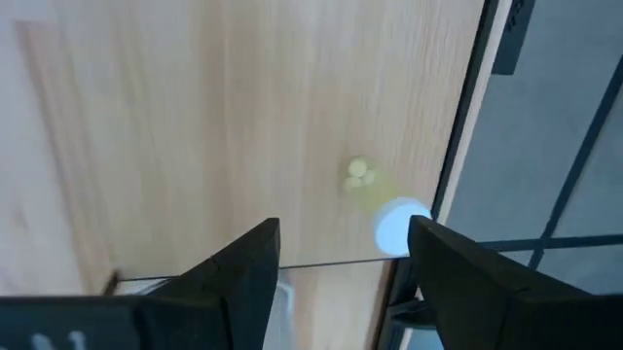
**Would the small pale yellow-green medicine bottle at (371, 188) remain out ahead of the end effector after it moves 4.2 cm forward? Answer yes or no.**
yes

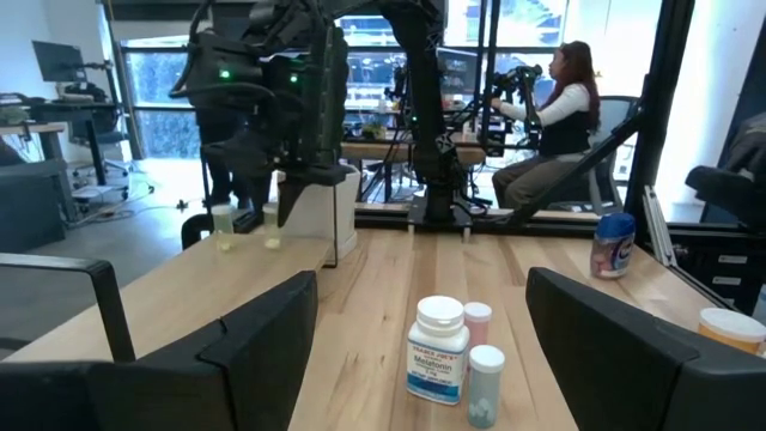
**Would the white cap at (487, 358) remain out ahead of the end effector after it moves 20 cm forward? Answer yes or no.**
no

